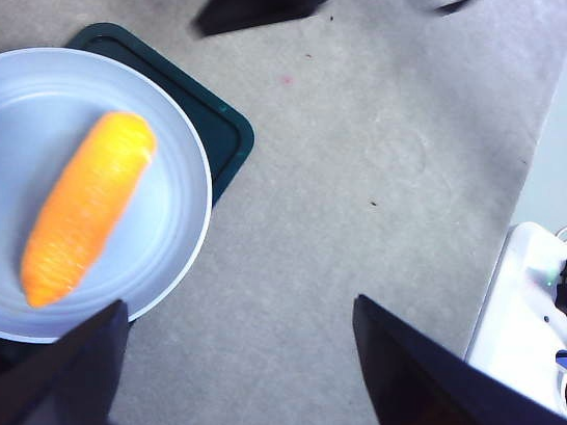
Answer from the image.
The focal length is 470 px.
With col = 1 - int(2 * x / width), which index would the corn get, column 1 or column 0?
column 1
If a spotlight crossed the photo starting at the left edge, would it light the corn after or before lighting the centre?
before
